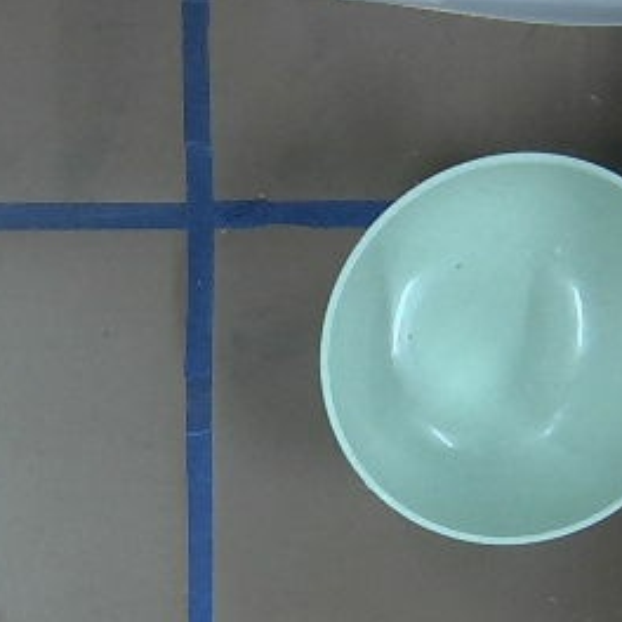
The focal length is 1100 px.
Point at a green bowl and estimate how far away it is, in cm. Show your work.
Pixel: (519, 321)
Endpoints: (515, 154), (515, 543)
Size in pixels = 543 - 154 = 389 px
Physical size ≈ 13.5 cm
Distance = focal length · physical size / size in pixels = 1100 · 13.5 / 389 = 38.2 cm
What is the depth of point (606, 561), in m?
0.45
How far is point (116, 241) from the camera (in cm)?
41.9
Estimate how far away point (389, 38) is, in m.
0.41
